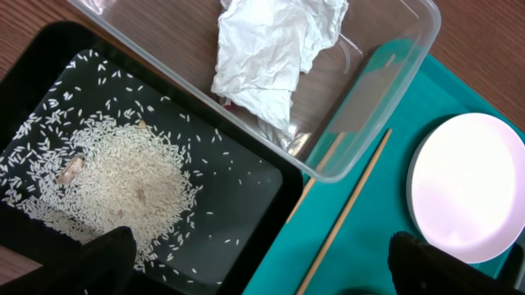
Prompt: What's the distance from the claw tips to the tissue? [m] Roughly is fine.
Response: 0.21

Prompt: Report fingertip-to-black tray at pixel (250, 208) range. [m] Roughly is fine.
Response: 0.20

